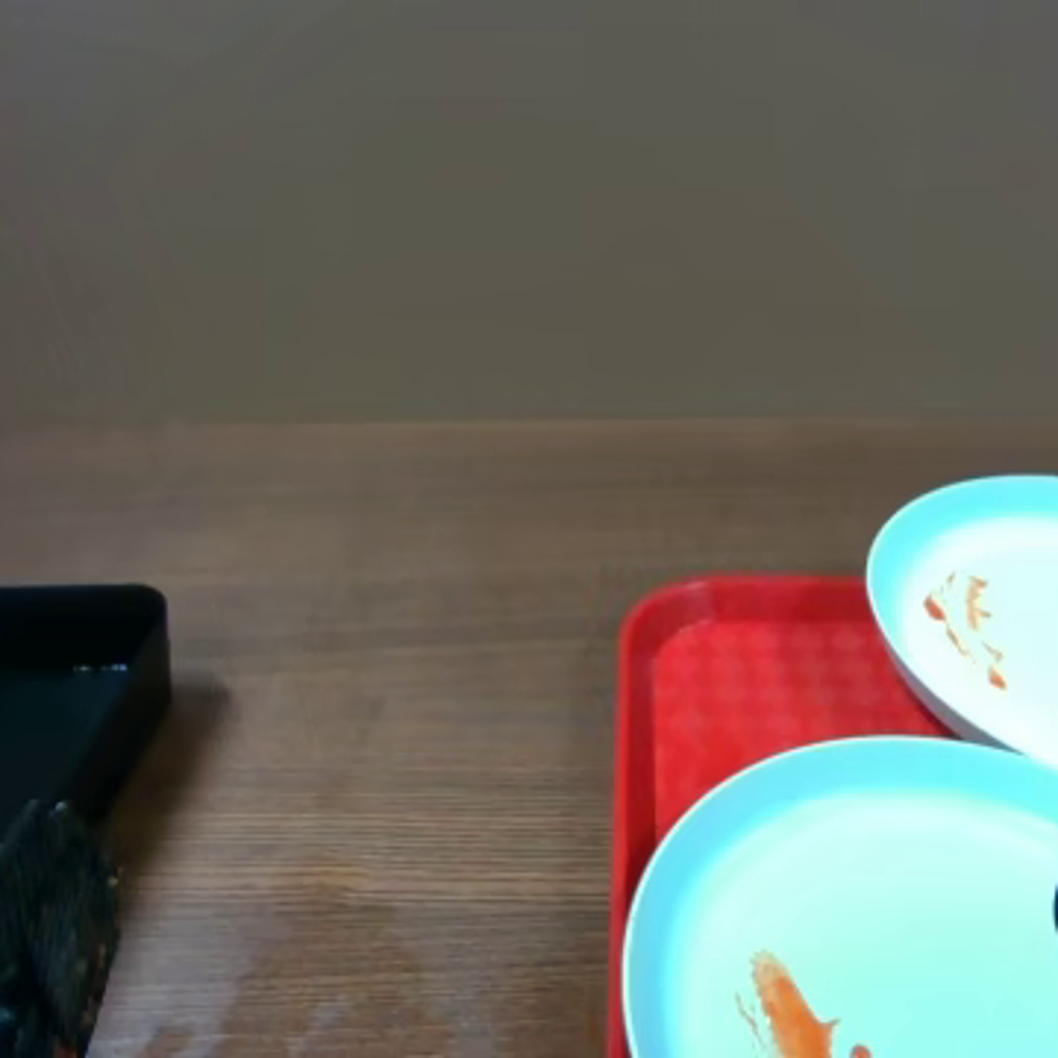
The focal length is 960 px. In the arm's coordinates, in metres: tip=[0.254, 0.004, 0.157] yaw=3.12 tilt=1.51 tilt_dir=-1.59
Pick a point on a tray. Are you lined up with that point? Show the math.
Tray: pixel (709, 683)
Where the gripper would land if lowered straight down: below the image
Gap right in the image ≈ 0.048 m
Gap up in the image ≈ 0.235 m
Image right, in the arm's axes = (cos(yaw), sin(yaw)) = (cos(3.12), sin(3.12)) = (-1.000, 0.022)
Image up, in the arm's axes = (-sin(yaw), cos(yaw)) = (-0.022, -1.000)
Move = gap right × image right + gap up × image up = 0.048 × (-1.000, 0.022) + 0.235 × (-0.022, -1.000) = (-0.053, -0.234) m
Goal = tip + move = (0.254, 0.004) + (-0.053, -0.234) = (0.201, -0.230) m
Distance to move = √((-0.053)² + (-0.234)²) = 0.240 m
Lined up (within 0.02 m)? 0.240 ≥ 0.02, so no
